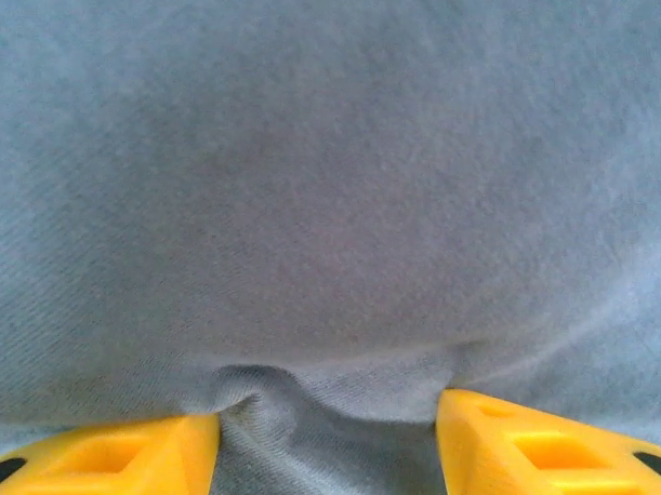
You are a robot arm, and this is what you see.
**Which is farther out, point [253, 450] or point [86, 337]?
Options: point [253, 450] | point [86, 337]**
point [253, 450]

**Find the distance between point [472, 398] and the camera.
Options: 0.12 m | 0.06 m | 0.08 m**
0.08 m

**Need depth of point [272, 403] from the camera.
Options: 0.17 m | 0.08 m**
0.08 m

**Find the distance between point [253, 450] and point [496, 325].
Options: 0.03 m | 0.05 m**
0.05 m

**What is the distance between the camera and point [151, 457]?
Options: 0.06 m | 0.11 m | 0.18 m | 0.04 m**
0.06 m

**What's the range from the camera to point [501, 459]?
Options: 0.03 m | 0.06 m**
0.06 m

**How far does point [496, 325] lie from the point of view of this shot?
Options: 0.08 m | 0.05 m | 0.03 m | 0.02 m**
0.08 m

